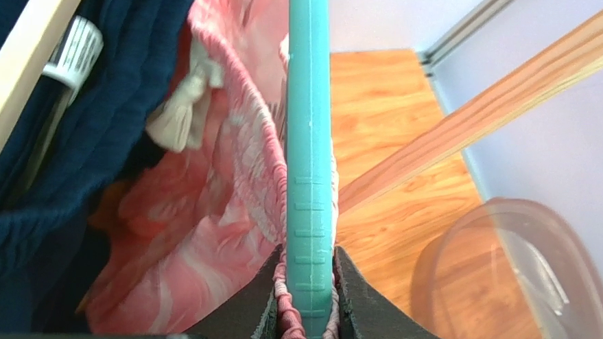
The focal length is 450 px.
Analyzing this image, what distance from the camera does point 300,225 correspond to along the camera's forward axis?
11.0 cm

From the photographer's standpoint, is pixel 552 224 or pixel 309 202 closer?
pixel 309 202

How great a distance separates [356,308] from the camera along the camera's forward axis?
92 millimetres

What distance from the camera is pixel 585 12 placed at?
2.430 ft

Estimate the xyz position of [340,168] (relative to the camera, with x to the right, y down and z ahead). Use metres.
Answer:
(0.065, -0.001, 0.740)

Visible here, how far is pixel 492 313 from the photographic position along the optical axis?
0.771m

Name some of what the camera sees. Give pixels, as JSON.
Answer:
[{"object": "shorts", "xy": [207, 226]}, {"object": "hanger", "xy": [309, 133]}]

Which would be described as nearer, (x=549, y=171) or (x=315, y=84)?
(x=315, y=84)

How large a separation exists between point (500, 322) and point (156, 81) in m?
0.781

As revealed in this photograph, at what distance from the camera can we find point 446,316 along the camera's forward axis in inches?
28.36

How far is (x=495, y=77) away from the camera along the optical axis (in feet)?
2.915

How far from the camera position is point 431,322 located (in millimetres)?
581

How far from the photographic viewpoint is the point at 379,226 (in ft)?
2.400

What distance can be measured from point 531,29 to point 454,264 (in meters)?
0.452

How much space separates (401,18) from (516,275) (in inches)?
20.81

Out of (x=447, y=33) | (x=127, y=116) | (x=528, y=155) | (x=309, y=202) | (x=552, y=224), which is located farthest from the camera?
(x=447, y=33)

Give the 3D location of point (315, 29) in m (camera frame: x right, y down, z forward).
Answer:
(0.004, -0.041, 0.133)

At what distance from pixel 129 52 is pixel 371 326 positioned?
16.1 cm
